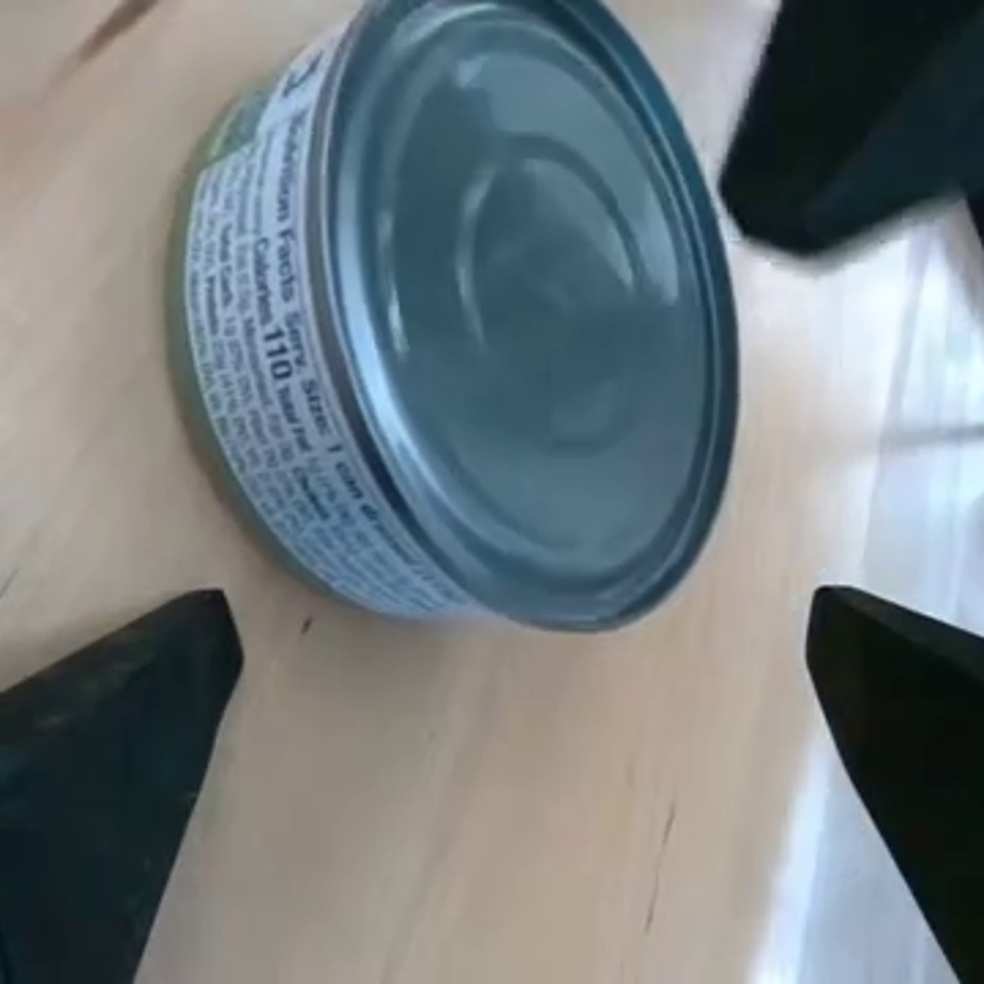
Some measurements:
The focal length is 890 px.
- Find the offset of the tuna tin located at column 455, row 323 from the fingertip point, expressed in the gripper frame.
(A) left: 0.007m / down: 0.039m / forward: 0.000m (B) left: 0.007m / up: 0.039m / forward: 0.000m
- B
